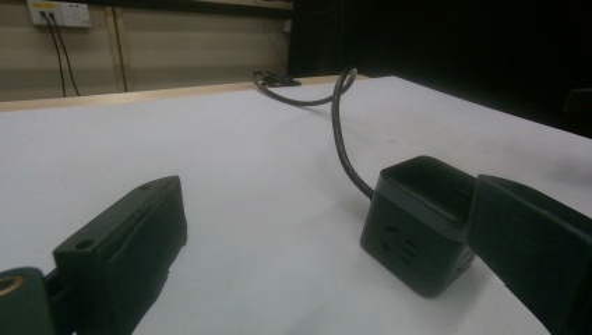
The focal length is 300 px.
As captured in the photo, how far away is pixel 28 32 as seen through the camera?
1045 millimetres

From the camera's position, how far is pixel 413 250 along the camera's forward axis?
171 mm

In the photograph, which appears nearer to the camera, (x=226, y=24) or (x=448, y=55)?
(x=448, y=55)

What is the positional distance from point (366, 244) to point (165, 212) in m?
0.153

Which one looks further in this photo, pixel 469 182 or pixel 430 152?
pixel 430 152

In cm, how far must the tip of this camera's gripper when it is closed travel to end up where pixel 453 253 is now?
9.2

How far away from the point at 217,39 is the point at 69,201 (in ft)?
4.842

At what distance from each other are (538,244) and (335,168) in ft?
0.753

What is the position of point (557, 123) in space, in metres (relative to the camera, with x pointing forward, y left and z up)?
(0.585, -0.509, 0.086)

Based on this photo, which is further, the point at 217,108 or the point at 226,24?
the point at 226,24

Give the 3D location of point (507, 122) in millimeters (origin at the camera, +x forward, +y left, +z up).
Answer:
(506, -356, 77)

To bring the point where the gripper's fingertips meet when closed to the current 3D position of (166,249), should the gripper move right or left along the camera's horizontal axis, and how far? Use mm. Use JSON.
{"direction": "left", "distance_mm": 41}

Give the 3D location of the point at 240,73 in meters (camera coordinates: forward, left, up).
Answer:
(1.674, 0.306, 0.523)

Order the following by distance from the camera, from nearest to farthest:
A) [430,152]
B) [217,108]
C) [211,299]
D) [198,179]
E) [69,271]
[69,271]
[211,299]
[198,179]
[430,152]
[217,108]

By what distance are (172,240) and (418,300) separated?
0.155 m

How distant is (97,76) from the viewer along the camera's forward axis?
4.103 feet

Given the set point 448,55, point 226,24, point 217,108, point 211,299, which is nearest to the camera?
point 211,299

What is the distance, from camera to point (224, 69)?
63.01 inches

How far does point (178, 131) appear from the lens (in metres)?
0.316

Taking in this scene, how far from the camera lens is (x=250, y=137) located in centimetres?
32.9

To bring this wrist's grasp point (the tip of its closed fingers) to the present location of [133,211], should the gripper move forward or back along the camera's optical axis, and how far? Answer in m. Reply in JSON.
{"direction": "back", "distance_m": 0.048}

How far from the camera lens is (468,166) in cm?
33.9

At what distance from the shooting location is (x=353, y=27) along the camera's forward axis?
1.244 meters

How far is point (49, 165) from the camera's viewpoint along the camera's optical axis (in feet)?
0.780

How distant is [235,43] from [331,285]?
1602mm

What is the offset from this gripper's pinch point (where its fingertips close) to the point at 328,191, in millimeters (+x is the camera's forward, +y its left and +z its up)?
(147, -18, -13)

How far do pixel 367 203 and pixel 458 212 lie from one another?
0.103 meters
